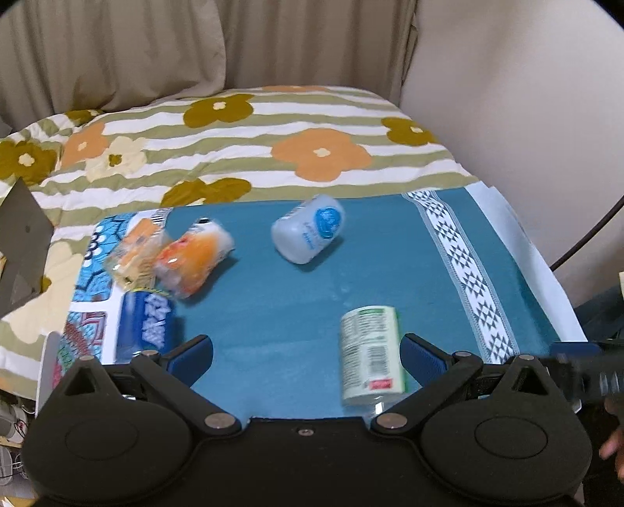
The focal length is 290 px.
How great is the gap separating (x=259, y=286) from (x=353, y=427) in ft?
0.93

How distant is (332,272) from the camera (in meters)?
0.36

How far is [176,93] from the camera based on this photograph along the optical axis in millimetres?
1064

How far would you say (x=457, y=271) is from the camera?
374 mm

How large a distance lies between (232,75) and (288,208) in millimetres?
1130

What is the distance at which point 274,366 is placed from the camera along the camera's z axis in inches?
11.25

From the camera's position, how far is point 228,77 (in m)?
1.12

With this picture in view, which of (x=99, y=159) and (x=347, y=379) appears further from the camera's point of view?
(x=99, y=159)

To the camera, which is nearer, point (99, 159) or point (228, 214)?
point (228, 214)

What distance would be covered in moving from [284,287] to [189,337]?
0.12 m

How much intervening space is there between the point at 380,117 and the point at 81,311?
1118 mm

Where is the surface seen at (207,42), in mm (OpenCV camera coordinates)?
(-391, -910, 840)

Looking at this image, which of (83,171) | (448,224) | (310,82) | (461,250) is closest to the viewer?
(461,250)

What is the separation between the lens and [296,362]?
0.950 feet

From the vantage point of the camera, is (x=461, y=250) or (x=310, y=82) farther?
(x=310, y=82)

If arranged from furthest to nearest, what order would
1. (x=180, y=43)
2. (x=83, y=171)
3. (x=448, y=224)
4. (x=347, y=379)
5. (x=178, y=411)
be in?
(x=180, y=43)
(x=83, y=171)
(x=448, y=224)
(x=347, y=379)
(x=178, y=411)

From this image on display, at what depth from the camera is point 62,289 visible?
0.49 metres

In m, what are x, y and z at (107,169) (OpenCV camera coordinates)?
(-0.644, -0.331, 0.743)

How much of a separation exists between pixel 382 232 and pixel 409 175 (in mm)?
459

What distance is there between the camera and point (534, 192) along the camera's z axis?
691 mm

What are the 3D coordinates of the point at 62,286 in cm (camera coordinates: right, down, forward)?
(-56.1, 3.4, 49.5)

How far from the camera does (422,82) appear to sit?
1053 mm

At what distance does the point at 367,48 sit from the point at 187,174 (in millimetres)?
1105
